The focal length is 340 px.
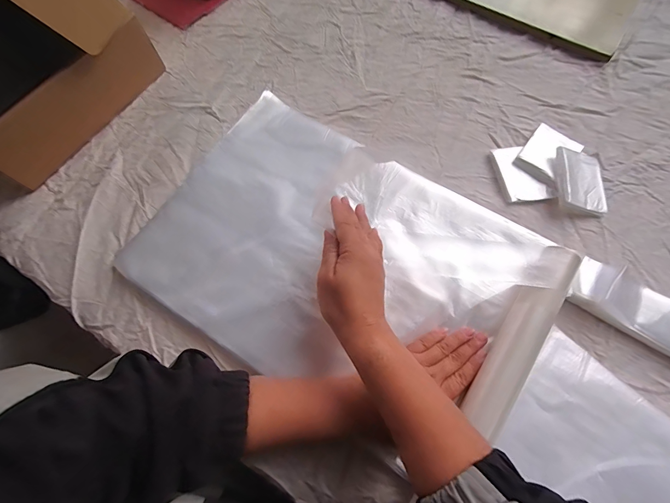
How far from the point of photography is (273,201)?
423 millimetres

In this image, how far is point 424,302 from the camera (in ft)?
1.22

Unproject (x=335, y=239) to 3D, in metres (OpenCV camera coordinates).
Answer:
(0.000, -0.011, 0.328)

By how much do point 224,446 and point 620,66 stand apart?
715 mm

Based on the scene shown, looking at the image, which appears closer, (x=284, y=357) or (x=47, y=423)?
(x=47, y=423)

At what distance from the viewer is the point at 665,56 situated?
1.699ft

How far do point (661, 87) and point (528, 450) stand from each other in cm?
54.7

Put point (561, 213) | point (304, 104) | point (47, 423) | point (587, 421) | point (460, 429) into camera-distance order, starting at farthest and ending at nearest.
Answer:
1. point (304, 104)
2. point (561, 213)
3. point (587, 421)
4. point (460, 429)
5. point (47, 423)

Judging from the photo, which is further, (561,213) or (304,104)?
(304,104)

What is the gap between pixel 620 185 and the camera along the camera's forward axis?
444 mm

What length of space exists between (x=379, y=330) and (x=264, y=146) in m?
0.29

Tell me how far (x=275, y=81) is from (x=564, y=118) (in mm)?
426

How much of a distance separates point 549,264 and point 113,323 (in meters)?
0.49

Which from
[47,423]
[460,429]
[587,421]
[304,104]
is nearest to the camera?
[47,423]

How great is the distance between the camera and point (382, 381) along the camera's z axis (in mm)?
268

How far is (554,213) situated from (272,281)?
359 mm

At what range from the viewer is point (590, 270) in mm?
374

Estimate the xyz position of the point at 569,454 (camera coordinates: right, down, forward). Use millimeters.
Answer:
(226, 195, 326)

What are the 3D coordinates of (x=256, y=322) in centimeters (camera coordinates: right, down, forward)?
(-8.6, 7.8, 37.3)

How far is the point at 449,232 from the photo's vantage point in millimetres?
413

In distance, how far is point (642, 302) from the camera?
0.37 m

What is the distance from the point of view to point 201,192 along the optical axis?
42.7cm

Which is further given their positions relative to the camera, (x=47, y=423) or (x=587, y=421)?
(x=587, y=421)
